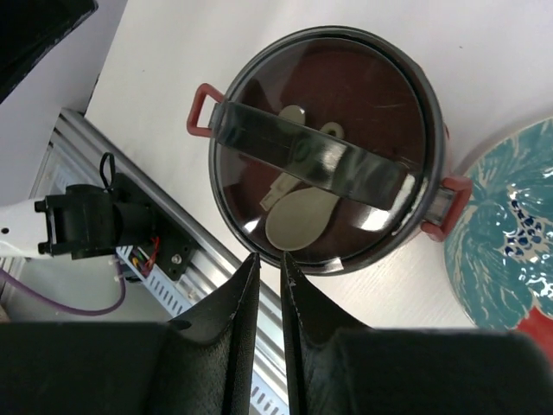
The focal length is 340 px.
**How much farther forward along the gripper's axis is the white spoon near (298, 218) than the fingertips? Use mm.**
50 mm

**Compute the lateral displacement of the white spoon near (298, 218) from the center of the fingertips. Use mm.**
17 mm to the right

